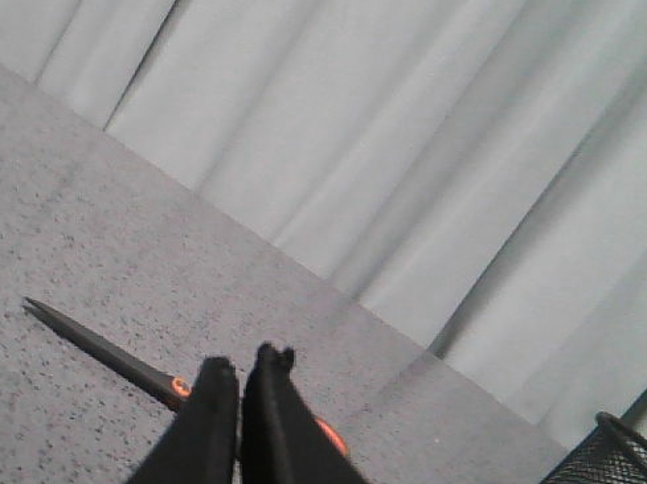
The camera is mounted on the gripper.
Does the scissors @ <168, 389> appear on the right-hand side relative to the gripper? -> No
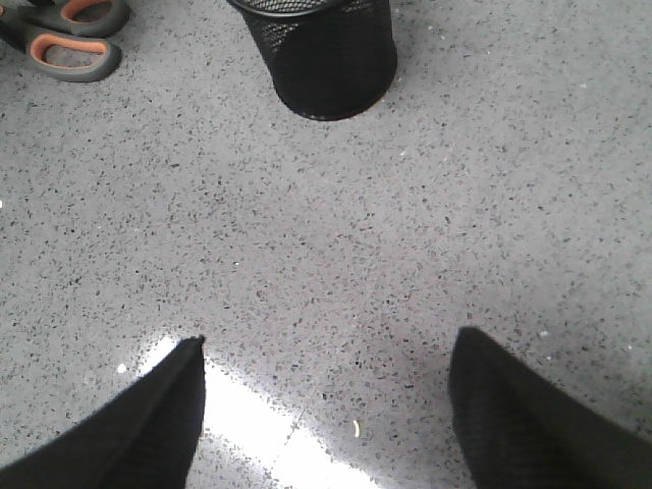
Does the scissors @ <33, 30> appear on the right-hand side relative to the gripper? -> No
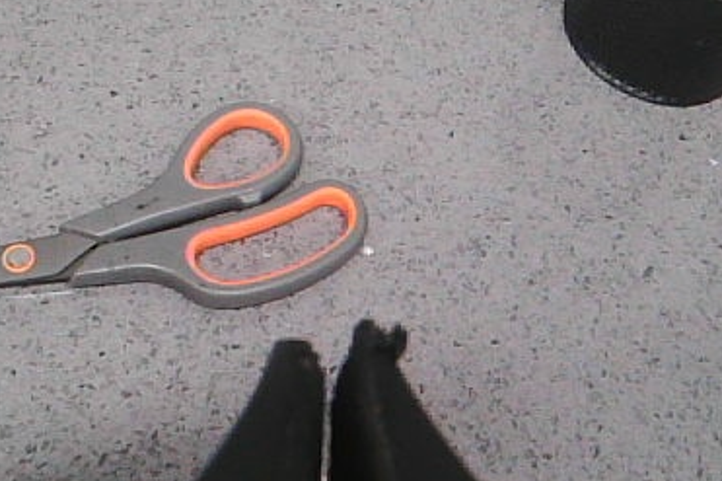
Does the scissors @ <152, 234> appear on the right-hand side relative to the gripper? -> No
